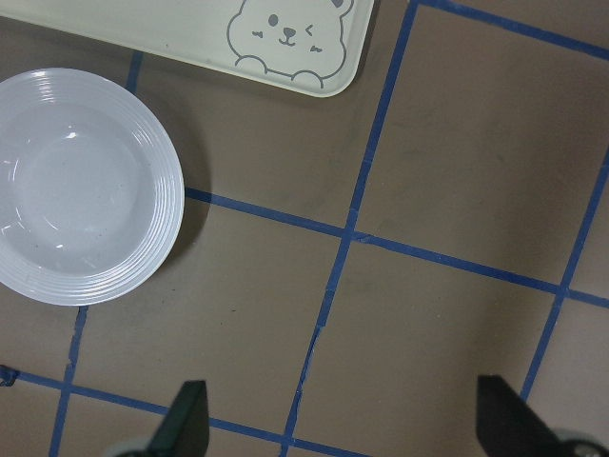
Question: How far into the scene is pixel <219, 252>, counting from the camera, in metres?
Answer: 0.46 m

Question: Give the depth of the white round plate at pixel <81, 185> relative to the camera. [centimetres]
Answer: 44 cm

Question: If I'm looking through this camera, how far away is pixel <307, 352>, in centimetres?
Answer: 47 cm

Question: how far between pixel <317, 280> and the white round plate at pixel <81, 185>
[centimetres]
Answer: 26 cm

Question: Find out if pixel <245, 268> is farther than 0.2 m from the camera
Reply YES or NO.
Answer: YES

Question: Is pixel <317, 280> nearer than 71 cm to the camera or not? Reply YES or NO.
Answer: YES

